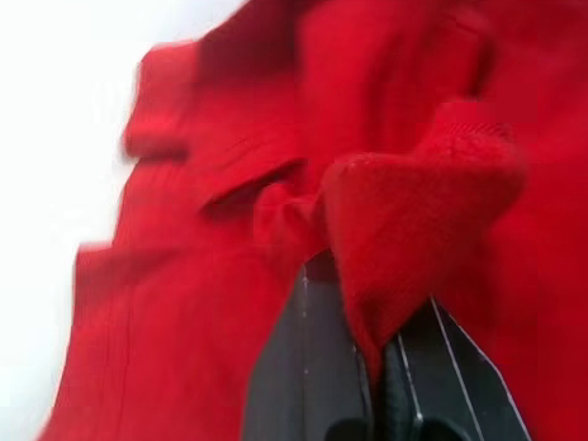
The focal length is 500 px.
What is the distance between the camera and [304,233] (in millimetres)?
98

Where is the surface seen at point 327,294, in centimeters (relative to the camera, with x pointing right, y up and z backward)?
(0.4, -1.0, -6.9)

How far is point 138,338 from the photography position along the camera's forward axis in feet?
0.40

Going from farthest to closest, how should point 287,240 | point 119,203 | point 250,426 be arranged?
1. point 119,203
2. point 287,240
3. point 250,426

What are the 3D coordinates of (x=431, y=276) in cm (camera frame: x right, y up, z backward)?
(1.8, -0.7, -6.5)

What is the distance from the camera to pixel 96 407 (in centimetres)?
11.1

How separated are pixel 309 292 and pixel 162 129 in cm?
11.4

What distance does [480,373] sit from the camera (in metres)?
0.06

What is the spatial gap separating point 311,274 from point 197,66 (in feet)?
0.39

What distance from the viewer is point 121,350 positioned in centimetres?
12.0

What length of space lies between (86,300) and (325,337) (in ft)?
0.31

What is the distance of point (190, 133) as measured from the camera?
160 millimetres

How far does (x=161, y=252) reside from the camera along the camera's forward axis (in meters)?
0.14

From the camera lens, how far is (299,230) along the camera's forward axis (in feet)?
0.33

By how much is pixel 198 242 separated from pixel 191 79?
0.07 meters

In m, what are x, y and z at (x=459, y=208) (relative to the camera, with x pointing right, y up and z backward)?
(0.020, 0.001, -0.061)

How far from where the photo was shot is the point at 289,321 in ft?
0.22

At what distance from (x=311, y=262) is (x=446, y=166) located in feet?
0.08

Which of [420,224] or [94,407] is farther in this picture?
[94,407]

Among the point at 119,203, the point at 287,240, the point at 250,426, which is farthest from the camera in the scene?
the point at 119,203

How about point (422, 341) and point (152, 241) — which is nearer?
point (422, 341)

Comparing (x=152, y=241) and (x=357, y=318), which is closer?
(x=357, y=318)

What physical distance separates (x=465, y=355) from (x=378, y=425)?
0.048 feet
